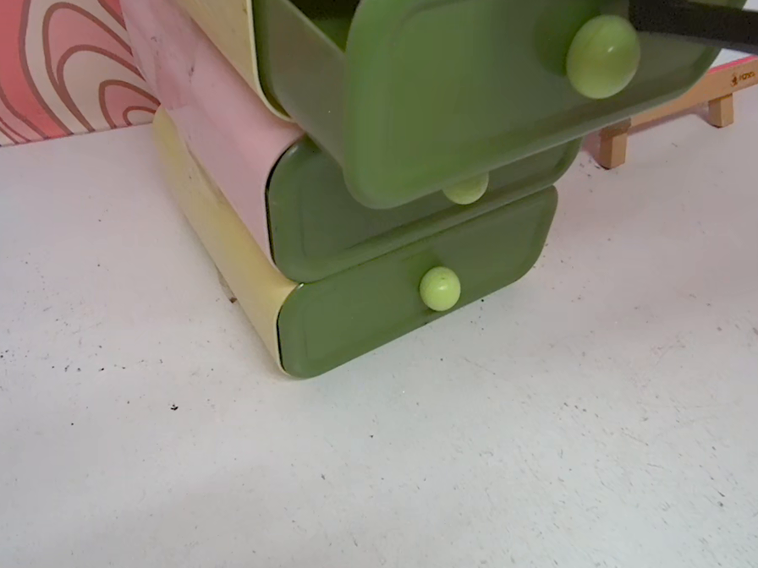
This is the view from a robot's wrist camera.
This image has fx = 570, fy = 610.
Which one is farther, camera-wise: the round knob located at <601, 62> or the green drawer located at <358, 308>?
green drawer

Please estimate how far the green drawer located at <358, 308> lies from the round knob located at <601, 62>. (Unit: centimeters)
16.4

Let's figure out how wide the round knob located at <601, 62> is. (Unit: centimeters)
2.4

